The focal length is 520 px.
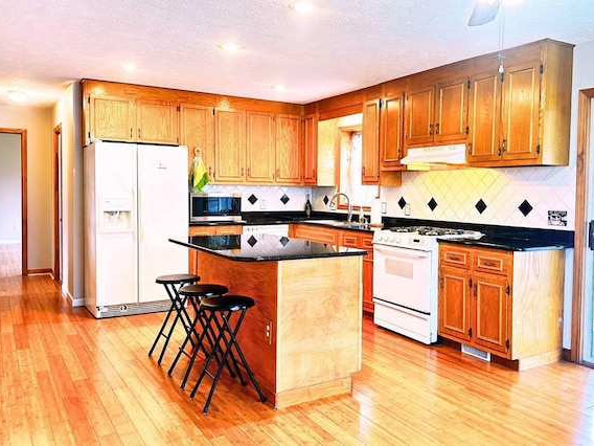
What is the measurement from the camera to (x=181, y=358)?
3.84 meters

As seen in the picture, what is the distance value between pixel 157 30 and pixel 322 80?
1.99 metres

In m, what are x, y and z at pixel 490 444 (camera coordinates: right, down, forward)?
(0.97, 1.10, 2.57)

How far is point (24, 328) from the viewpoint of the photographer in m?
4.66

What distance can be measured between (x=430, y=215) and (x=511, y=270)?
1605mm

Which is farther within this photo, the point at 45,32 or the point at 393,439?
the point at 45,32

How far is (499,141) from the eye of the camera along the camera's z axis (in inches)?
161

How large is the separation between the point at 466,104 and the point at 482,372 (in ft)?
7.13

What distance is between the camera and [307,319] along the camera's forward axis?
3.08m

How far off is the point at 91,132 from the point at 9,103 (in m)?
2.36

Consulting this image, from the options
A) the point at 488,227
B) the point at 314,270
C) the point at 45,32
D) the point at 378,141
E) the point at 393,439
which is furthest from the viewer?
the point at 378,141

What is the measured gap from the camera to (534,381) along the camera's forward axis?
3.47 meters

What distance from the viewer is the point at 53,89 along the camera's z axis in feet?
19.2

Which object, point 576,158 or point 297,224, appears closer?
point 576,158

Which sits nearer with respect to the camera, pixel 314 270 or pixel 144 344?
pixel 314 270

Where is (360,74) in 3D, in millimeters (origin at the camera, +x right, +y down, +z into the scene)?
(605, -1416, 4931)

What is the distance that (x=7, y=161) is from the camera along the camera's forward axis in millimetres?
11479

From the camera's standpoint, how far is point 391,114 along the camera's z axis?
5162 mm

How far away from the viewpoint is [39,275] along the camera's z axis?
7.41 meters

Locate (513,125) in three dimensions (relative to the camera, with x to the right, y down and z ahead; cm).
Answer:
(167, -75, 397)

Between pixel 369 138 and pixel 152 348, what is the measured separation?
3.08 metres

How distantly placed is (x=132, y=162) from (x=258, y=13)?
98.7 inches

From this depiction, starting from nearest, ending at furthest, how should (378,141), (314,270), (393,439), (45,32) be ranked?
1. (393,439)
2. (314,270)
3. (45,32)
4. (378,141)
